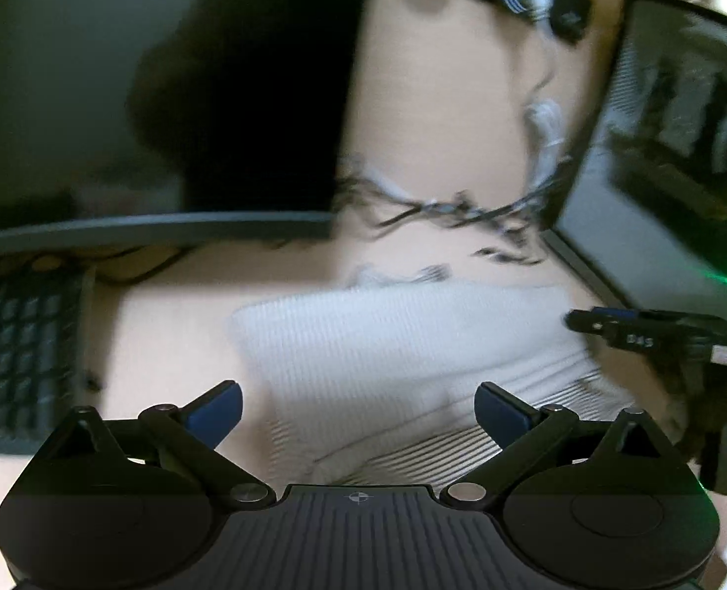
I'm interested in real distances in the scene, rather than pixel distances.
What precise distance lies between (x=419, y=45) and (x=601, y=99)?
24.7cm

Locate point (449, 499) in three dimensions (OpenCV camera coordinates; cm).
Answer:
(1.6, 3.8, 6.0)

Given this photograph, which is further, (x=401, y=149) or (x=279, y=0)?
(x=401, y=149)

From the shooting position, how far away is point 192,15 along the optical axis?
0.14m

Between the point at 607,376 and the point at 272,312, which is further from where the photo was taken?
the point at 607,376

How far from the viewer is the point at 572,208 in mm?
445

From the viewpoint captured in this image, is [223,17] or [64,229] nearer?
[223,17]

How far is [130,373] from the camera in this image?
0.726 ft

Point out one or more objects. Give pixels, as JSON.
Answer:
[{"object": "keyboard", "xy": [15, 350]}]

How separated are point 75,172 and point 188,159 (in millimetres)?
74

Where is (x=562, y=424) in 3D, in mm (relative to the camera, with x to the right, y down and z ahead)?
(52, 34, 83)

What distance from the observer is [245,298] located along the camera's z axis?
304mm

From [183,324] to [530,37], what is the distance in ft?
1.70

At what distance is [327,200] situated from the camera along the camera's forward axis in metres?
0.22

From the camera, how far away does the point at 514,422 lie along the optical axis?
10.3 centimetres

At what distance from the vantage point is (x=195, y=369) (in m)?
0.24

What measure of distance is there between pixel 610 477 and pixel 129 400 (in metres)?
0.26

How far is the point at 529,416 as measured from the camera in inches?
3.78
